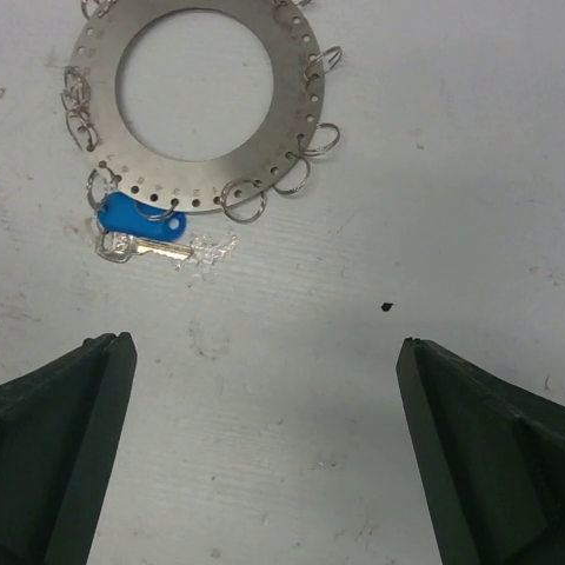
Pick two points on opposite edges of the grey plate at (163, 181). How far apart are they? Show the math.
Physical span ≈ 12.7 cm
Edges: (90, 105), (321, 105)
Span in the image = 321 - 90 = 231 px
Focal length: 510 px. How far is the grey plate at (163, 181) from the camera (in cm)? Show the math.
Depth = focal length * physical span / span in the image = 510 * 12.7 / 231 = 28.0 cm
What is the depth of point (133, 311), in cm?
27.8
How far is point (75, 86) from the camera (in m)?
0.281
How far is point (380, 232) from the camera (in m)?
0.270
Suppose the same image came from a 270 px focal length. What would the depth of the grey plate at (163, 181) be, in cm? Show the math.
Depth = focal length * physical span / span in the image = 270 * 12.7 / 231 = 14.8 cm
